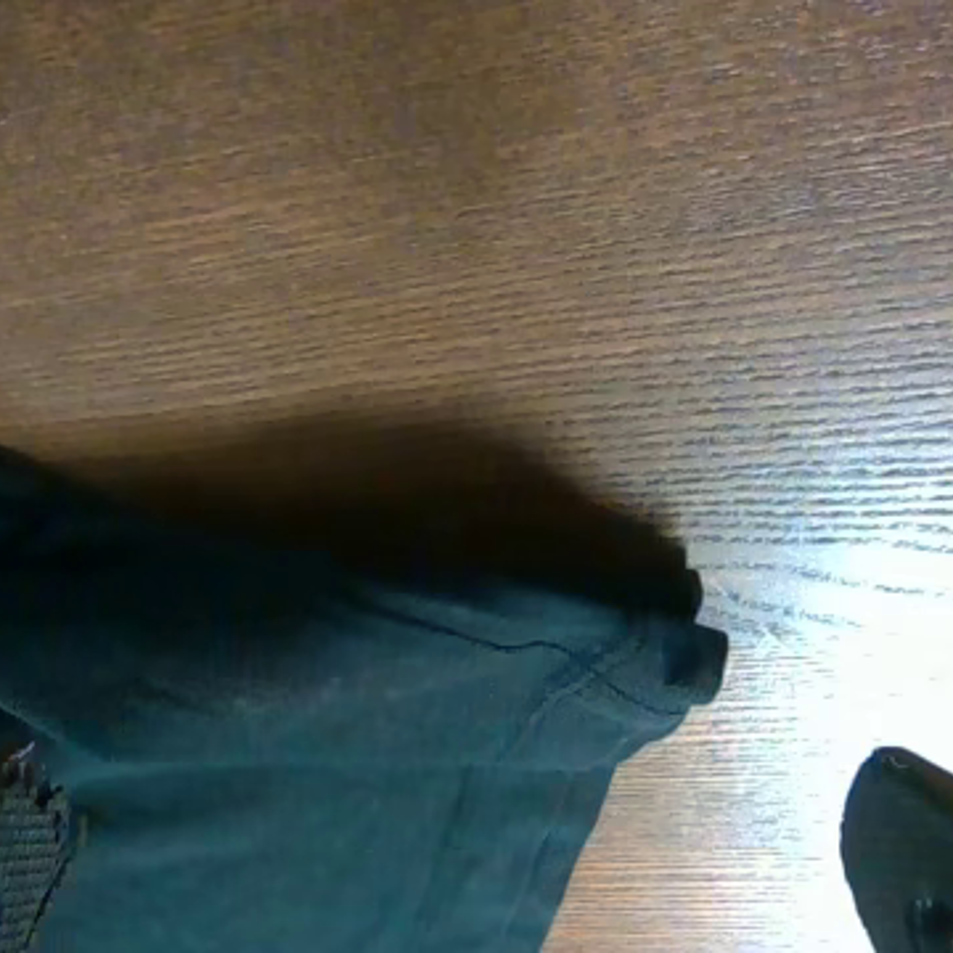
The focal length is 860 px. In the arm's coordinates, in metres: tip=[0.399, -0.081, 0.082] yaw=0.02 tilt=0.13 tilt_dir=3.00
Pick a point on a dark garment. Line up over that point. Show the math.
Dark garment: pixel (337, 737)
Going straight down, the gripper lands at: (508, 469)
Offset right in the image ~ -0.036 m
Offset up in the image ~ -0.064 m
Image right, in the arm's axes = (cos(yaw), sin(yaw)) = (cos(0.02), sin(0.02)) = (1.000, 0.020)
Image up, in the arm's axes = (-sin(yaw), cos(yaw)) = (-0.020, 1.000)
Move = offset right * image right + offset up * image up = -0.036 * (1.000, 0.020) + (-0.064) * (-0.020, 1.000) = (-0.035, -0.065) m
New position = tip + move = (0.399, -0.081) + (-0.035, -0.065) = (0.364, -0.146) m
Distance to move = sqrt((-0.035)**2 + (-0.065)**2) = 0.074 m
Lined up before moving (within 0.02 m)? 0.074 >= 0.02, so no
